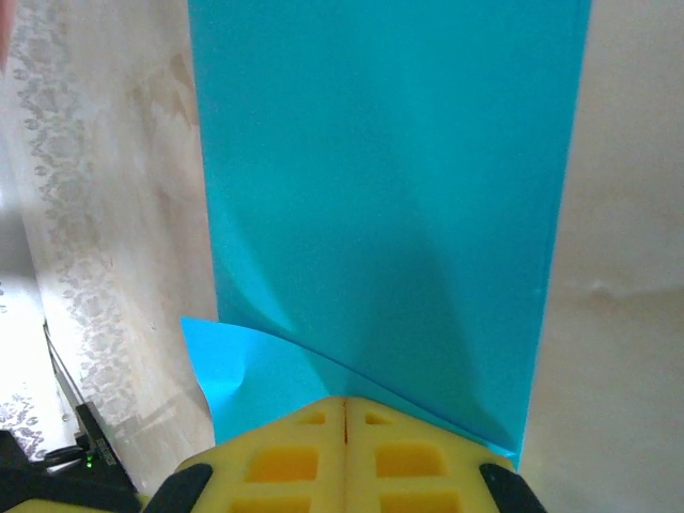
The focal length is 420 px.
Of the point at (407, 286) and the point at (150, 172), the shallower in depth is the point at (407, 286).
The point at (461, 277) and the point at (424, 404) sit about 27 mm from each other.
Looking at the point at (247, 190) and the point at (461, 277), the camera sits closer to the point at (461, 277).
distance from the point at (150, 172) to the point at (343, 435) is roughly 127 mm
As the crow flies, the point at (247, 190) to the point at (407, 286) is 50 mm.
The point at (343, 435) is at a depth of 73 mm.
The point at (424, 404) is at a depth of 78 mm.
The estimated depth of the point at (442, 363) from the camera is 72 mm.
